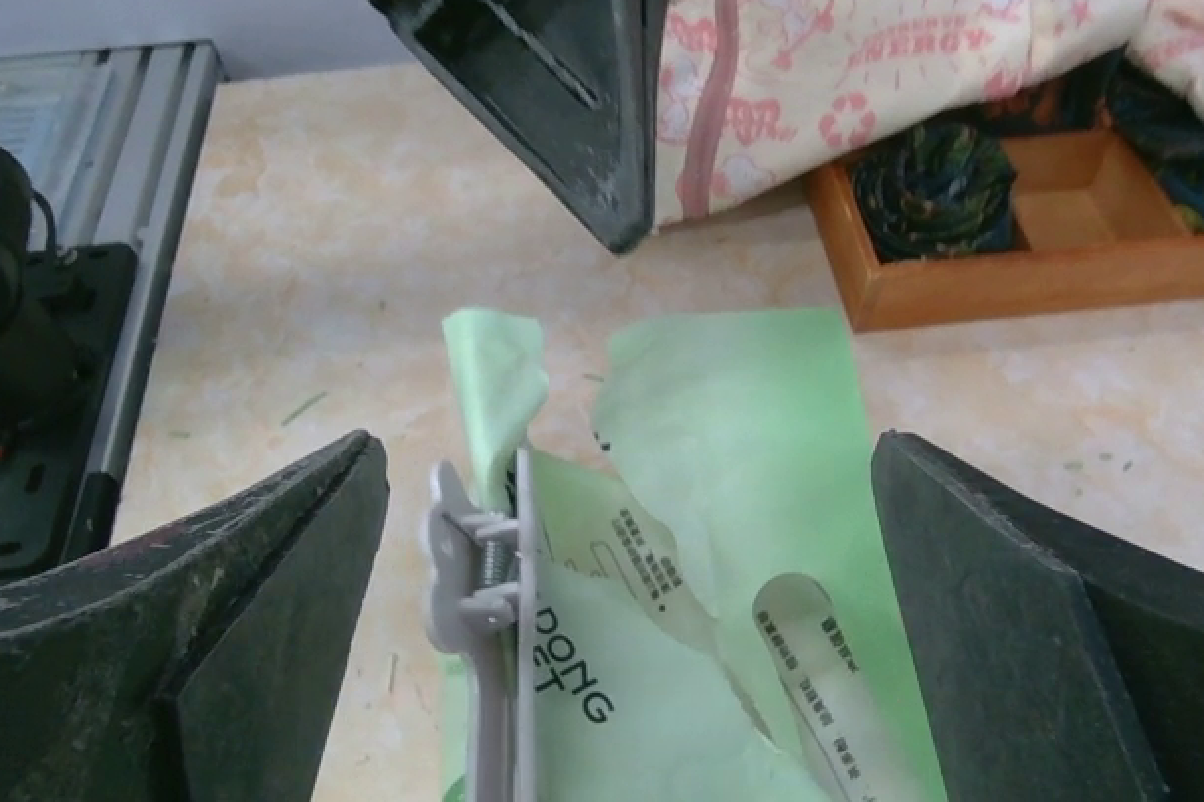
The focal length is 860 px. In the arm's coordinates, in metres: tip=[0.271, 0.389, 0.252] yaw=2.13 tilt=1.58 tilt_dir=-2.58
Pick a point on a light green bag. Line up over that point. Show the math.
Light green bag: pixel (725, 674)
Spot straight below the gripper: (623, 784)
Gap right in the image ≈ 0.025 m
Gap up in the image ≈ -0.006 m (as if seen from straight overhead; perspective puts the point's pixel above the landing spot)
Image right, in the arm's axes = (cos(yaw), sin(yaw)) = (cos(2.13), sin(2.13)) = (-0.531, 0.848)
Image up, in the arm's axes = (-sin(yaw), cos(yaw)) = (-0.848, -0.531)
Move = gap right × image right + gap up × image up = 0.025 × (-0.531, 0.848) + (-0.006) × (-0.848, -0.531) = (-0.008, 0.024) m
New position = tip + move = (0.271, 0.389) + (-0.008, 0.024) = (0.263, 0.413) m
Length of the move = √((-0.008)² + 0.024²) = 0.025 m
Lined up before the move (within 0.02 m)? 0.025 ≥ 0.02, so no
